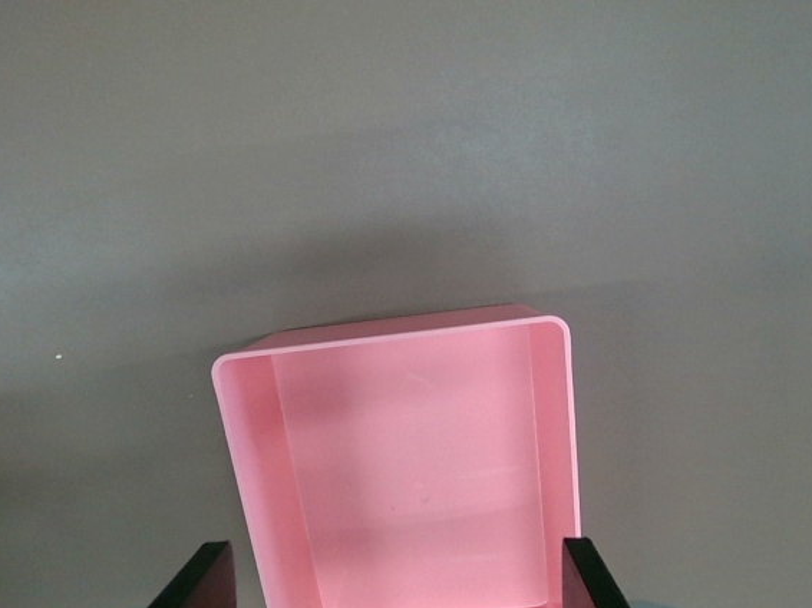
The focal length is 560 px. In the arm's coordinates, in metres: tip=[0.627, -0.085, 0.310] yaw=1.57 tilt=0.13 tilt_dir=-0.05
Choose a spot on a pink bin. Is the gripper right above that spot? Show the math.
Pink bin: at (554, 430)
Spot straight below the gripper: (420, 329)
Gap right in the image ~ 0.103 m
Gap up in the image ~ -0.070 m
Image right, in the arm's axes = (cos(yaw), sin(yaw)) = (cos(1.57), sin(1.57)) = (0.001, 1.000)
Image up, in the arm's axes = (-sin(yaw), cos(yaw)) = (-1.000, 0.001)
Move = gap right * image right + gap up * image up = 0.103 * (0.001, 1.000) + (-0.070) * (-1.000, 0.001) = (0.070, 0.103) m
Target = tip + move = (0.627, -0.085) + (0.070, 0.103) = (0.697, 0.018) m
Length of the move = sqrt(0.070**2 + 0.103**2) = 0.125 m
Lined up (within 0.02 m)? 0.125 >= 0.02, so no
